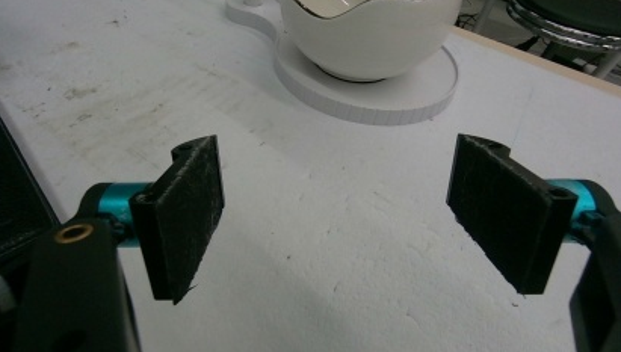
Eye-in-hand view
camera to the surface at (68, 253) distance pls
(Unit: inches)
The estimated depth of the surface at (68, 253) from the camera is 2.4 in.

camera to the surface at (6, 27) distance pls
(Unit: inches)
From the lens, the surface at (6, 27) is about 11.6 in away.

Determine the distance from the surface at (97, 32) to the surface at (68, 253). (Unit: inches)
Between the surface at (97, 32) and the surface at (68, 253), the distance is 12.8 in.

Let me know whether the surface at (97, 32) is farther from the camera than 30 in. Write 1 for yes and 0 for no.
0

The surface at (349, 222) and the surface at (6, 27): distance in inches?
In the real scene, the surface at (349, 222) and the surface at (6, 27) are separated by 13.9 in, point to point.

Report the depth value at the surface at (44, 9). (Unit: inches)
The surface at (44, 9) has a depth from the camera of 12.7 in.

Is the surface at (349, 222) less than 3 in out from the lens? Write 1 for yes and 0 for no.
0

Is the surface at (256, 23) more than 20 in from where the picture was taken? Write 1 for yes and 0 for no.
0

